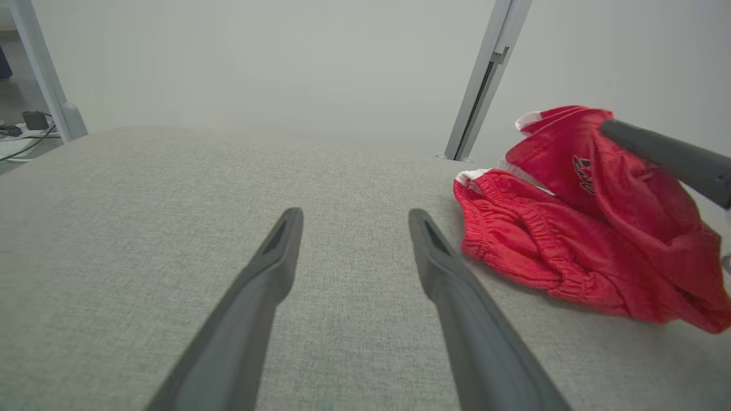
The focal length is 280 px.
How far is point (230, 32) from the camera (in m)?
0.578
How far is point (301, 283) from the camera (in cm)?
19.1
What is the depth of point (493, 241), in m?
0.215
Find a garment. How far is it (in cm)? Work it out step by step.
Pixel: (530, 245)
Endpoints: (575, 304), (633, 127)
Size in pixels = √((633 - 575)² + (304 - 127)²) = 186 px
Real size ≈ 12.8 cm
Depth = focal length · real size / size in pixels = 280 · 12.8 / 186 = 19.3 cm
